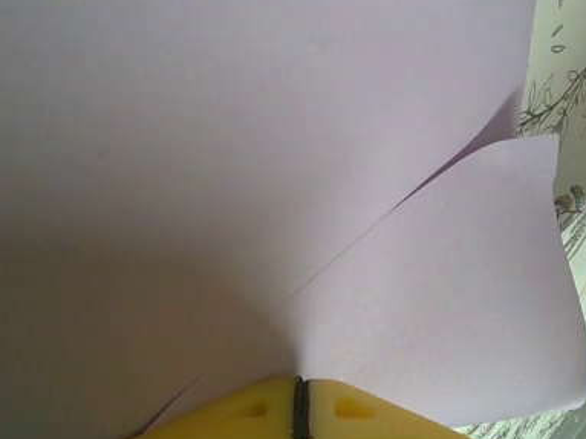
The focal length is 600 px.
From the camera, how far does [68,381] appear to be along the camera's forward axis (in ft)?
0.207

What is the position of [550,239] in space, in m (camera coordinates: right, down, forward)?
(0.051, 0.004, 0.118)

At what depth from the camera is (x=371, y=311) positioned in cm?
10.2

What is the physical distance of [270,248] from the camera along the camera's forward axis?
0.077 m

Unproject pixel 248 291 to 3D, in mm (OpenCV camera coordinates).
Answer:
(-6, 9, 78)

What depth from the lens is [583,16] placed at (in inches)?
4.57

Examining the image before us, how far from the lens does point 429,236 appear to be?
0.103 m

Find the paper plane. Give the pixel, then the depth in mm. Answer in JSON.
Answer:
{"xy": [176, 52], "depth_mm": 55}

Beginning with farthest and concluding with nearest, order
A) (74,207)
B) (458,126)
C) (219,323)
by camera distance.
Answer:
(458,126) > (219,323) > (74,207)

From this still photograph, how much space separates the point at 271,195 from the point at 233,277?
1.1 centimetres

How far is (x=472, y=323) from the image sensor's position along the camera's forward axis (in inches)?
4.53

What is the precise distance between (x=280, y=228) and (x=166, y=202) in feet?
0.062

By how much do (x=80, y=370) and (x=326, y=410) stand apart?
1.30 inches

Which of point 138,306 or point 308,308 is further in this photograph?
point 308,308

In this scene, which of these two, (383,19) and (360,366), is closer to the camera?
(383,19)

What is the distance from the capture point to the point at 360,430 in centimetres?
7.5

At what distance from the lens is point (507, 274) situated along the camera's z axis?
0.377 feet

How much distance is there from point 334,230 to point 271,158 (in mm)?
19
